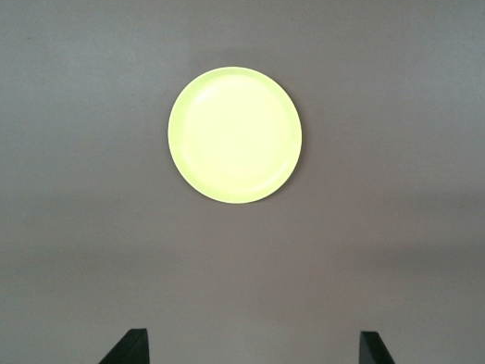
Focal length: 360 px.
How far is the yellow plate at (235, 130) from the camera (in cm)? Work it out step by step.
Real size ~ 18.4 cm
Edges: (235, 67), (235, 202)
Size in pixels = 202 - 67 = 135 px
Distance = focal length * real size / size in pixels = 360 * 18.4 / 135 = 49.1 cm
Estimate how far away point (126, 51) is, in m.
0.484
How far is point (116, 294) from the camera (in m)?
0.574
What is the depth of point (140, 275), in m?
0.564
